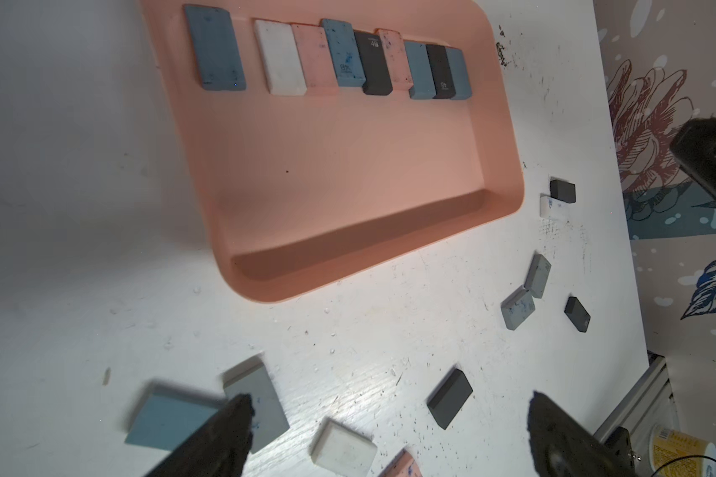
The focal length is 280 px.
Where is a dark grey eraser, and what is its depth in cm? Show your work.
Position in the image: (447, 401)
Opposite edges: (434, 418), (466, 377)
Size in pixels = √((466 − 434)² + (418 − 377)²) = 52 px
True size ≈ 4.6 cm
Distance from the camera = focal length × true size / size in pixels = 280 × 4.6 / 52 = 24.8 cm
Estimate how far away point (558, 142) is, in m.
0.40
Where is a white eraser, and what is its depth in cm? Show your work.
Position in the image: (276, 37)
Opposite edges: (263, 61), (297, 53)
Size in pixels = √((297 − 263)² + (61 − 53)²) = 35 px
True size ≈ 2.5 cm
Distance from the camera = focal length × true size / size in pixels = 280 × 2.5 / 35 = 20.0 cm
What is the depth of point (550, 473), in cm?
8.3
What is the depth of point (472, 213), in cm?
29.7
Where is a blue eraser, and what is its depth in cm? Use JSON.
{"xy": [422, 91], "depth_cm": 25.9}
